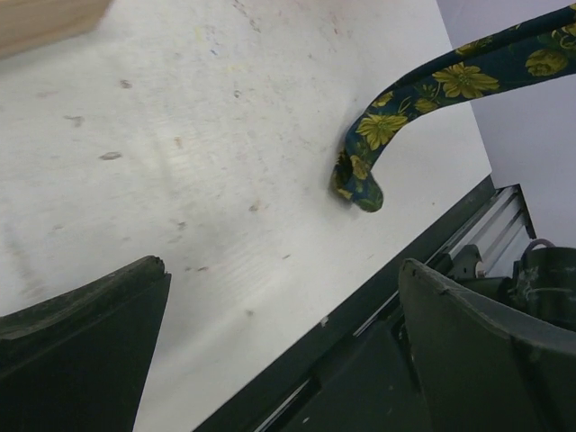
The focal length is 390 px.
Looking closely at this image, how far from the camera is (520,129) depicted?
22.35 inches

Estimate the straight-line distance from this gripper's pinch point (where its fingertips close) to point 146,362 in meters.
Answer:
0.057

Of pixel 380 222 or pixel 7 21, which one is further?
pixel 380 222

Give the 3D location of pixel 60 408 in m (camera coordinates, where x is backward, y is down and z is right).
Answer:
(-0.083, 0.041, -0.049)

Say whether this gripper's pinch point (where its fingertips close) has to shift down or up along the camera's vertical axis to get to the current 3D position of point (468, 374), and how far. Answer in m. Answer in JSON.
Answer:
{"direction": "down", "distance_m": 0.017}

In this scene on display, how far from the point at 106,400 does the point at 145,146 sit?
6.13 inches

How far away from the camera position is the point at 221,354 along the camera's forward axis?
23.4 centimetres

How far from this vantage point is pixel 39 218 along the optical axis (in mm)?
184

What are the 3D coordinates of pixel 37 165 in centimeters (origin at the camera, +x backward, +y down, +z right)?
(-18.8, -2.4, -12.0)

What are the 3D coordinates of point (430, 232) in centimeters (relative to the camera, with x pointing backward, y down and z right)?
(-42.1, 1.8, 15.5)

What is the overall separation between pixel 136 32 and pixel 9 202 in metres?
0.123

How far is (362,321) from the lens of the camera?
1.060 feet

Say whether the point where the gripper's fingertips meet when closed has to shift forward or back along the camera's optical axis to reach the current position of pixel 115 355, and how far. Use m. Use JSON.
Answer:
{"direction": "back", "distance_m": 0.043}

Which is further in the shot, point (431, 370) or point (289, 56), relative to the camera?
point (289, 56)

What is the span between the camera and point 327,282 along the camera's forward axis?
302mm

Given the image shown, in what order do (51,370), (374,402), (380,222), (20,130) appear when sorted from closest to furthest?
(51,370), (20,130), (374,402), (380,222)

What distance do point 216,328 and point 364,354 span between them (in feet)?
0.452

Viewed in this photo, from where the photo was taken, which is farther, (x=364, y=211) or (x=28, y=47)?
(x=364, y=211)

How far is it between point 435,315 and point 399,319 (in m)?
0.260

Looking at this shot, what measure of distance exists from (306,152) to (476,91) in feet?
0.420

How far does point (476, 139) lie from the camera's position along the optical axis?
543 millimetres

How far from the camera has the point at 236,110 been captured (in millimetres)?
273

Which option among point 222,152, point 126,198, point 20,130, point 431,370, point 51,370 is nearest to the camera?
point 51,370

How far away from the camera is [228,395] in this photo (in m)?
0.232

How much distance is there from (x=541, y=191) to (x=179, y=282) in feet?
1.884

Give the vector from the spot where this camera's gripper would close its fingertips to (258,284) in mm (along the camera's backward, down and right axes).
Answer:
(-111, 27, -17)

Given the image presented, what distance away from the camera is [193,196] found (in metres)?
0.240
